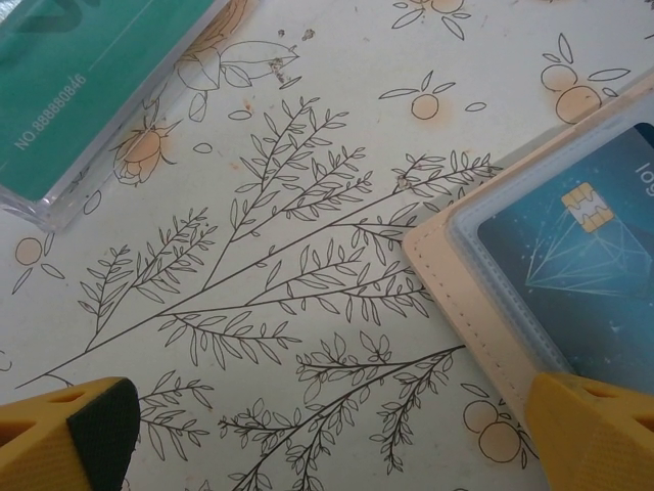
### Estimate the camera's range to pixel (x=301, y=71). I need it in m. Digits only.
0.128

### From the camera, how far is pixel (x=616, y=474) in m? Digits only.
0.066

### Using depth, how far is pixel (x=234, y=35) from pixel (x=301, y=71) in m? Digits only.
0.028

### What depth would a depth sensor at the camera report for pixel (x=234, y=35) in m? Digits only.
0.133

### Pixel (x=358, y=145) — depth in m? Digits only.
0.121

